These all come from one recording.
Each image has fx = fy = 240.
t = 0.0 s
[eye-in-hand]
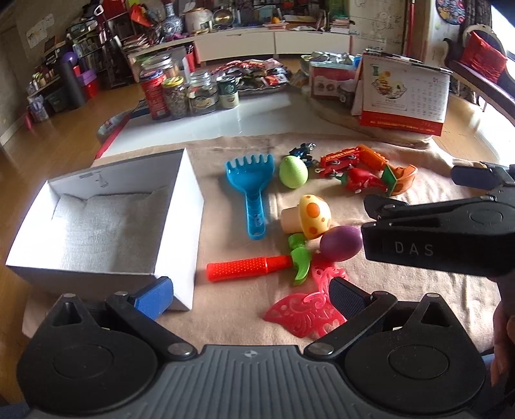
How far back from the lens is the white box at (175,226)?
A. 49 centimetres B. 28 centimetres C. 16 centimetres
B
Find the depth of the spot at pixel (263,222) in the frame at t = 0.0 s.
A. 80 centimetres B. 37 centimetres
B
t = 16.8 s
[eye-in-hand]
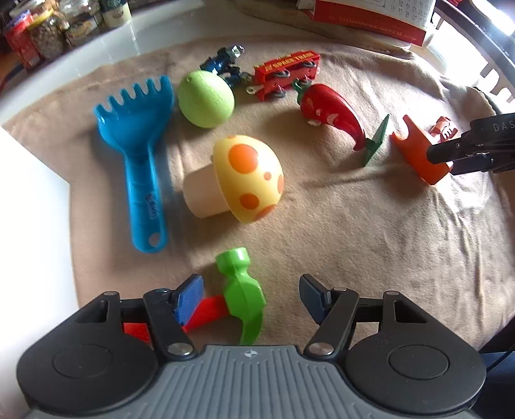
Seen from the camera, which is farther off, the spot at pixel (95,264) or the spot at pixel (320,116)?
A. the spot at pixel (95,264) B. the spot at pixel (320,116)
B
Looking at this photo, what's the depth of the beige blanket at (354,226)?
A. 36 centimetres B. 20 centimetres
B
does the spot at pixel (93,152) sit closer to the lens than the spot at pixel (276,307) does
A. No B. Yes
A
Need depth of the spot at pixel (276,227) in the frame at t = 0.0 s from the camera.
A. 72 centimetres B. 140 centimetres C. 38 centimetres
C
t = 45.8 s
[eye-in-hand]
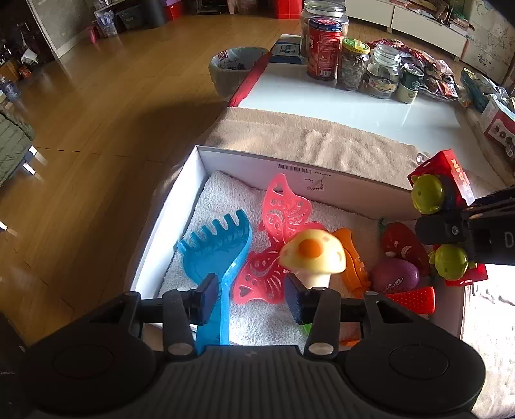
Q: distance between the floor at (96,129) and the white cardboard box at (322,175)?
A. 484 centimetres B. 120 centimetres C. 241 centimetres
B
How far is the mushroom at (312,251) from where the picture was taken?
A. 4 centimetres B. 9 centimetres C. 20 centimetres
C
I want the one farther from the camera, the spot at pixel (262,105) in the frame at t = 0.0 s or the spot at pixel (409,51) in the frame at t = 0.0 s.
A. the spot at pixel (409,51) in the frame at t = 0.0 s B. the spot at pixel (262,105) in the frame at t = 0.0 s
A
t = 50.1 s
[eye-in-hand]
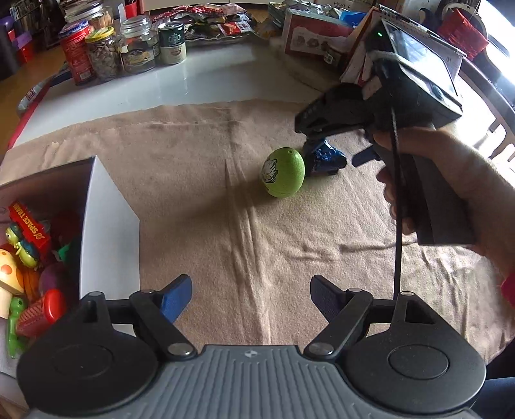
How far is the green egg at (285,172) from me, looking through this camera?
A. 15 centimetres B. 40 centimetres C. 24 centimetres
C
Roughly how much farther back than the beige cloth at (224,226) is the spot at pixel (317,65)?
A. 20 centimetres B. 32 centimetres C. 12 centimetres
C
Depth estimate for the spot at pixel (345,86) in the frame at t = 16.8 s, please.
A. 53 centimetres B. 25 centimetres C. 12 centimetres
B
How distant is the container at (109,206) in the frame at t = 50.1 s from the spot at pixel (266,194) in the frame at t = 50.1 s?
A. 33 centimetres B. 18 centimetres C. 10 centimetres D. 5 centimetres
B
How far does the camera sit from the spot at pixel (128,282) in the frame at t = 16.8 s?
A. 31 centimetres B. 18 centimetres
B
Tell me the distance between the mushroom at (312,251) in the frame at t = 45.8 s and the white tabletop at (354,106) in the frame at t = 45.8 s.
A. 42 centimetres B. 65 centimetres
A
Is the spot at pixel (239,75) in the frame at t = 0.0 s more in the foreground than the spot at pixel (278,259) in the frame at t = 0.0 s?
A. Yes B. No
B
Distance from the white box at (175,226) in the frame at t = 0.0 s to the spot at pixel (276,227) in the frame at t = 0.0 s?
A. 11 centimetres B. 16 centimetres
B
